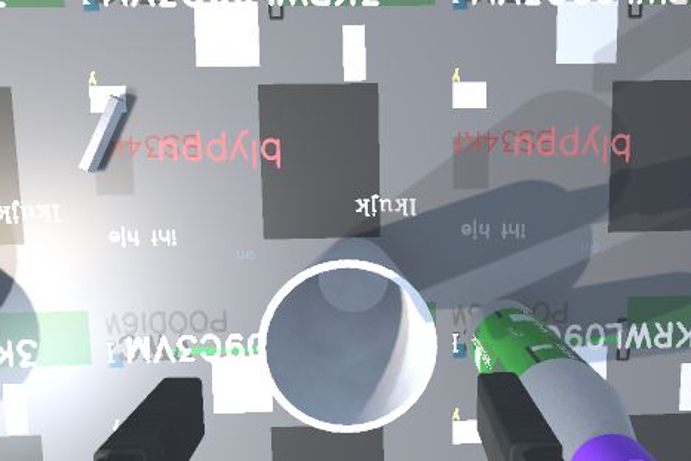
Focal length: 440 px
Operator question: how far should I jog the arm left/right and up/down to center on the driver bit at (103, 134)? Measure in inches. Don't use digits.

five inches left and three inches up

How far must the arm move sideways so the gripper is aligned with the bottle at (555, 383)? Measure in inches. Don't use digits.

three inches right

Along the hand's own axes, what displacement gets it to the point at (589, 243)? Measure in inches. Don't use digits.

five inches right, zero inches up and six inches forward

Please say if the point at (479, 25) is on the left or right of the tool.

right

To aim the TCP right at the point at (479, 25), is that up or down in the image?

up

